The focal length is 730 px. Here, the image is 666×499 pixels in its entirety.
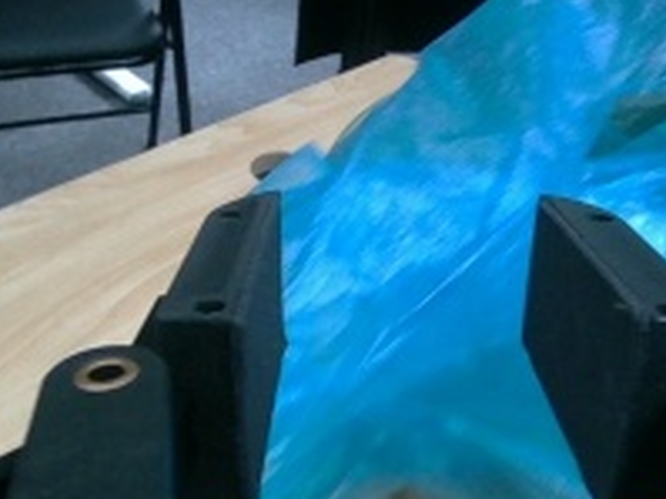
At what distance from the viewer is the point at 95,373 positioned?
0.07 m

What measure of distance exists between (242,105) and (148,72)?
25.4cm

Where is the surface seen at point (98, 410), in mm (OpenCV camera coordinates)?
(-21, 14, 66)

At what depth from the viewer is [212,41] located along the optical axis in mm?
2095

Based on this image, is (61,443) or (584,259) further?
(584,259)

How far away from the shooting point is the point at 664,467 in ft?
0.26

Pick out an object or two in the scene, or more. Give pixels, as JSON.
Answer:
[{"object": "bag", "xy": [637, 82]}]

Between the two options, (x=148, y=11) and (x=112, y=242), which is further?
(x=148, y=11)

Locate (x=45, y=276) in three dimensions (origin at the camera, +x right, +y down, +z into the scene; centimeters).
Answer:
(-18.0, 1.7, 45.7)

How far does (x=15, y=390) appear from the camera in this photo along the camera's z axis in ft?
1.28

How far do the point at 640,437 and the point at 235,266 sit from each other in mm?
48

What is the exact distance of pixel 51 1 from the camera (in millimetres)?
1175

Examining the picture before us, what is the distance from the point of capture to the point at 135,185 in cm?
54.0

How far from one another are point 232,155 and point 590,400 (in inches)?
20.32

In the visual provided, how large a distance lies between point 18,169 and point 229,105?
0.53 m

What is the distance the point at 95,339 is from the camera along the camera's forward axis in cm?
42.1

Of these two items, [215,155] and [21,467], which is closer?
[21,467]

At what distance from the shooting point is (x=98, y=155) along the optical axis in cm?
160.1
